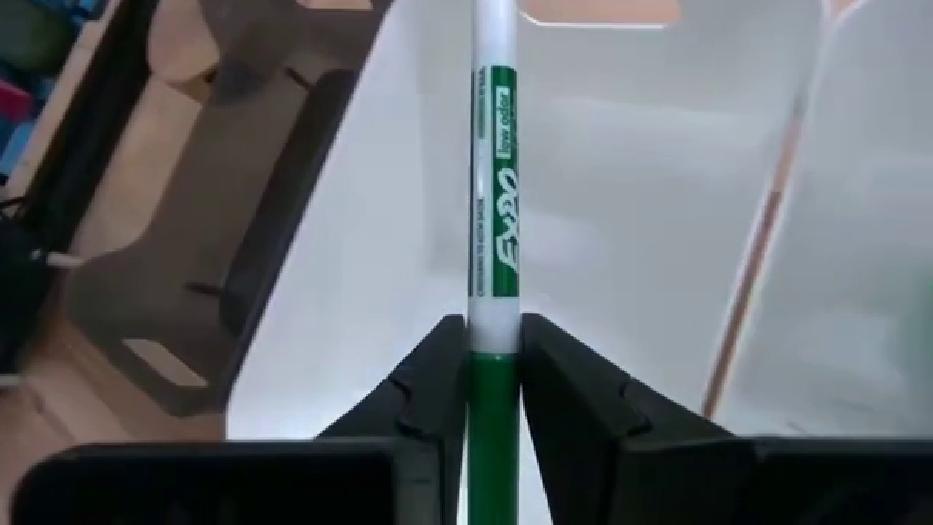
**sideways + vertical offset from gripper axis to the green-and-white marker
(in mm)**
Left by 2 mm, then up by 17 mm

